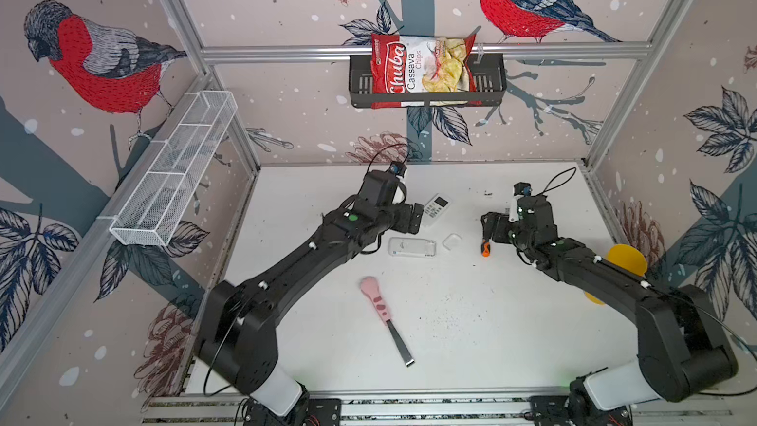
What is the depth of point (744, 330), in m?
0.69
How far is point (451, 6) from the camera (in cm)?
90.3
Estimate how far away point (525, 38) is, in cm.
95.1
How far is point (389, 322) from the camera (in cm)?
86.5
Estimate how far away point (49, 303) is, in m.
0.54
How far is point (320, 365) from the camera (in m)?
0.84
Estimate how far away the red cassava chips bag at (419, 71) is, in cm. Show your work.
Endpoints: (369, 71), (469, 71)
True size ≈ 25.0 cm
Size in pixels = 469 − 369 = 100 px
Focal length ≈ 350 px
Distance from the camera = focal length × true size / size in pixels = 350 × 25.0 / 100 = 87.5 cm
